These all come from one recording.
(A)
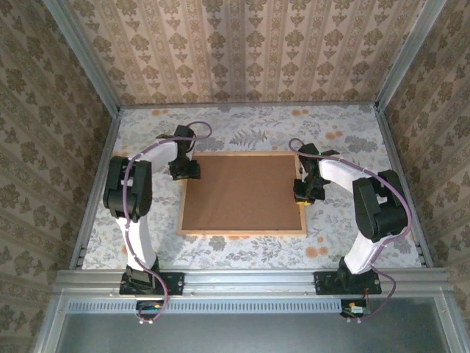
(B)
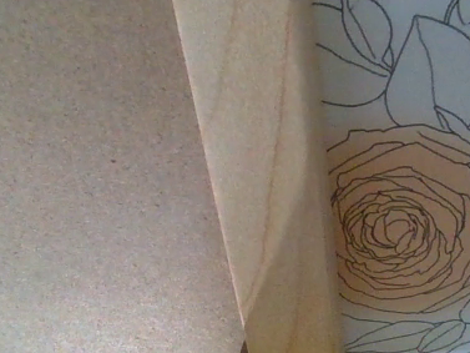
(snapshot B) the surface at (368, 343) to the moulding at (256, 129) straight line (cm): 5.2
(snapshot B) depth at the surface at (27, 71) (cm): 8.6
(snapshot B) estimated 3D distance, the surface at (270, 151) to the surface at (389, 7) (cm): 2.6
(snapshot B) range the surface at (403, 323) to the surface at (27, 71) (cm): 8.1
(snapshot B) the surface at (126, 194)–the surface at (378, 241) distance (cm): 4.6
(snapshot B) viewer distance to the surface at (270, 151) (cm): 7.2
